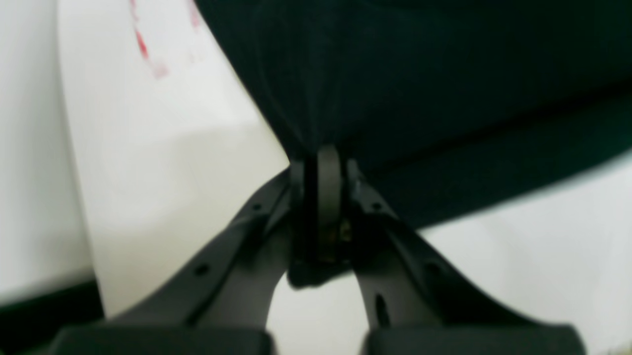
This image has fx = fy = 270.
distance from camera to the surface at (237, 162)? Use a full sentence.
Along the camera's viewing axis, the surface at (237, 162) is 26.1 centimetres out.
If I'm looking through this camera, how far away is the surface at (601, 327)? Use a full sentence.
Relative to the camera, the surface at (601, 327) sits at a depth of 17.1 centimetres.
Looking at this photo, what's the depth of the surface at (568, 225)? Use a full sentence.
The range from the camera to the surface at (568, 225) is 17.4 centimetres.
Camera-to-surface at (586, 267) range? Use a full sentence.
The camera sees the surface at (586, 267) at a depth of 17.3 centimetres.
Is the surface at (194, 151) further away from the camera than the surface at (343, 340)? Write 1 for yes and 0 for no.
1
Need depth of the surface at (529, 307) from the camera. Use a full sentence.
The depth at the surface at (529, 307) is 18.5 centimetres.
I want to know how far the surface at (529, 307) is from the surface at (568, 225). Reply in plain English.
Straight-line distance, the surface at (529, 307) to the surface at (568, 225): 6.2 centimetres.
Compute the norm of the vector from the surface at (237, 162) to the surface at (194, 151). Use a full sentence.
The segment joining the surface at (237, 162) and the surface at (194, 151) has a length of 5.4 centimetres.
